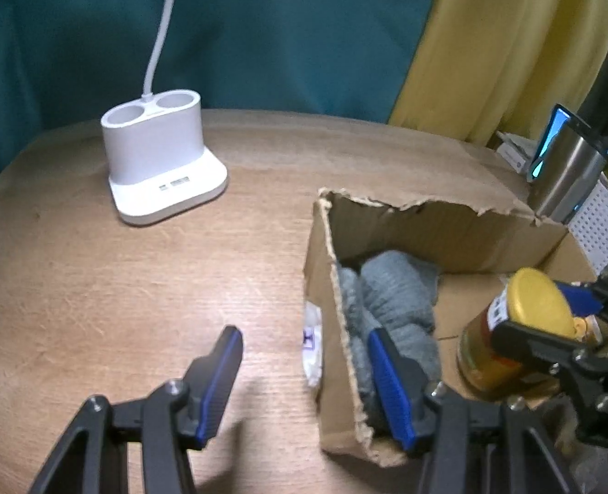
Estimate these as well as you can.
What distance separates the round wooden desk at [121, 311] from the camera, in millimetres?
Roughly 151 mm.
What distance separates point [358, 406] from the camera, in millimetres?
Roughly 78 mm.
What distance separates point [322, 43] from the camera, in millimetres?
Roughly 301 mm.
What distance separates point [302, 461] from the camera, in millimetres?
Roughly 114 mm.
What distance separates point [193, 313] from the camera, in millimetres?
Roughly 162 mm.
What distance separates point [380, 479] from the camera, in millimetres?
Roughly 109 mm.
